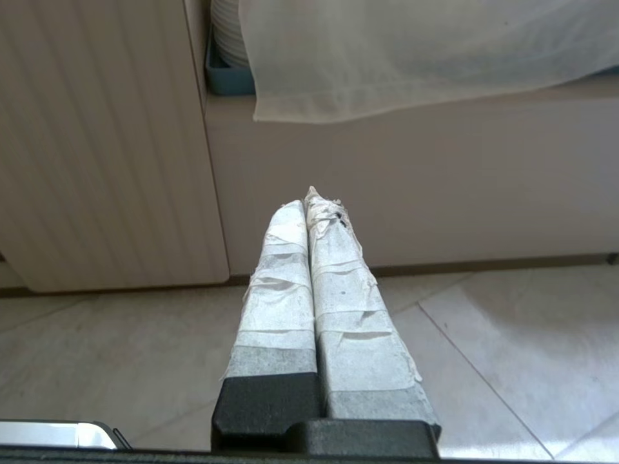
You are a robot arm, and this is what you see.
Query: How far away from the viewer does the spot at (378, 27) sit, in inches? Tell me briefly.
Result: The camera is separated from the spot at (378, 27) by 22.1 inches.
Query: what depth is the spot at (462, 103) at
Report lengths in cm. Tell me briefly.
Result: Along the camera's viewing axis, the spot at (462, 103) is 60.8 centimetres out.
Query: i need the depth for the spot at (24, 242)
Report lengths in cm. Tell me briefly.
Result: Looking through the camera, the spot at (24, 242) is about 68.8 centimetres away.
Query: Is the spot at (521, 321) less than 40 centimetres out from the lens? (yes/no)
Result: No
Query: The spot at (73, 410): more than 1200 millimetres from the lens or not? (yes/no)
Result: No
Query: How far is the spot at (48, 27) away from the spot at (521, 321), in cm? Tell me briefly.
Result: distance from the spot at (48, 27) to the spot at (521, 321) is roughly 91.0 centimetres
